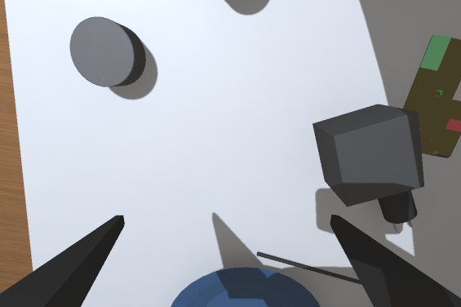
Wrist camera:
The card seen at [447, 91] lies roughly 8.1 inches from the fingertips.
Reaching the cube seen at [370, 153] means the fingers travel 3.7 inches to the right, 0.7 inches up and 2.0 inches forward.
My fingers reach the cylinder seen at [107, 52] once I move 3.2 inches to the left, 3.1 inches up and 3.3 inches forward.
